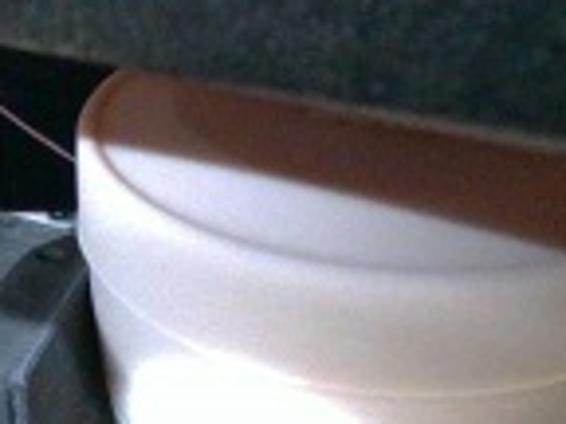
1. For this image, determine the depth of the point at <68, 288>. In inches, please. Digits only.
3.5
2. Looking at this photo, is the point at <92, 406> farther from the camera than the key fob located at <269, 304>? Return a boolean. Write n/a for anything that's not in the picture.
n/a
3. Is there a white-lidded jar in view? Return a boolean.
true
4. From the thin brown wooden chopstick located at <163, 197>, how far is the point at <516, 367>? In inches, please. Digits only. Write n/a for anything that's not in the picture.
n/a
